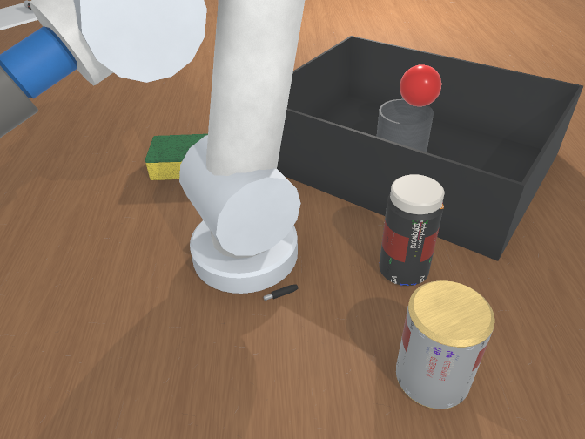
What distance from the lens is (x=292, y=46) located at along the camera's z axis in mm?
466

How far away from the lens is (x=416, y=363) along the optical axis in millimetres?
449

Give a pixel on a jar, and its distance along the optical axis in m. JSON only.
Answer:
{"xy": [411, 229], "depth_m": 0.535}

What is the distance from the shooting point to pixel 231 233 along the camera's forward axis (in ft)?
1.746

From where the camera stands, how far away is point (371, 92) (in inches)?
37.53

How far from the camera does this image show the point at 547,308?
22.41 inches

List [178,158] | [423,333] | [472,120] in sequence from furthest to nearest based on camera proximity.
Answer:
1. [472,120]
2. [178,158]
3. [423,333]

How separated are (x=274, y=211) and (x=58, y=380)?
29.0cm

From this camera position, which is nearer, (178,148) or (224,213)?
(224,213)

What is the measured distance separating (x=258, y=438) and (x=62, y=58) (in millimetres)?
381

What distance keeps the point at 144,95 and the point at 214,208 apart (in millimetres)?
604

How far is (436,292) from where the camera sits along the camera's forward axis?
0.449m

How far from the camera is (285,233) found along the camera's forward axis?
0.577 meters

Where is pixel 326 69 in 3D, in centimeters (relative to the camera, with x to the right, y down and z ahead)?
(6.2, -27.0, 88.1)

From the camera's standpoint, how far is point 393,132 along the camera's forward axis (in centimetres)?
74.9

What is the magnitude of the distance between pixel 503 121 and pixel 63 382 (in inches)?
29.78

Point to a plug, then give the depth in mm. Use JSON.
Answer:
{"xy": [281, 292], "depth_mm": 587}

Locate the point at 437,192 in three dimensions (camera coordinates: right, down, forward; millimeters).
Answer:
(156, -29, 529)

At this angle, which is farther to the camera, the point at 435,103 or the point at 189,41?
the point at 435,103

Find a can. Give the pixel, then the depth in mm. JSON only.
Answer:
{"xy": [443, 343], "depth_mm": 411}
